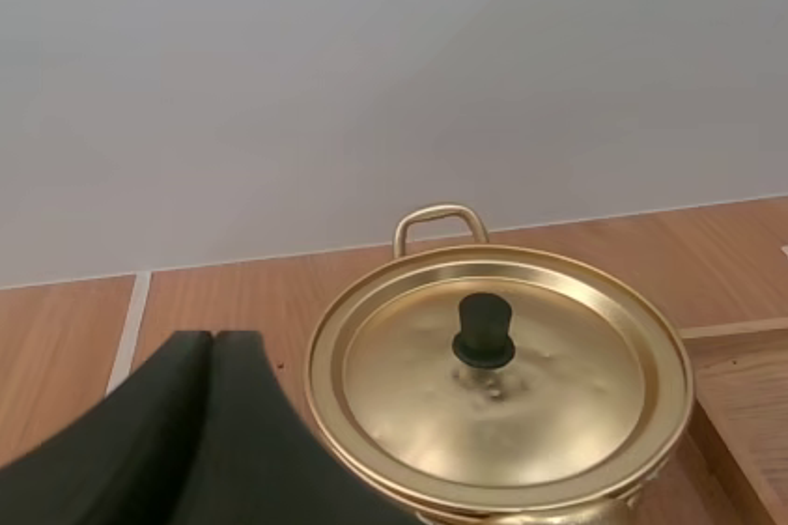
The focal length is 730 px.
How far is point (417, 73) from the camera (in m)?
0.483
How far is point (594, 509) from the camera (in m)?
0.240
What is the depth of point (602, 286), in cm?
36.6
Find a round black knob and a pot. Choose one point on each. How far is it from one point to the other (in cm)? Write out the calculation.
Round black knob: at (480, 344), depth ≈ 32.3 cm
Pot: at (501, 387), depth ≈ 31.5 cm
Difference across the image ≈ 1.9 cm
Depth difference = 32.3 - 31.5 = 0.8 cm
Distance = √(difference across the image² + depth difference²) = √(1.9² + 0.8²) = 2.1 cm
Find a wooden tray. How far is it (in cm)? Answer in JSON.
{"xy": [785, 428], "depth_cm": 35.2}
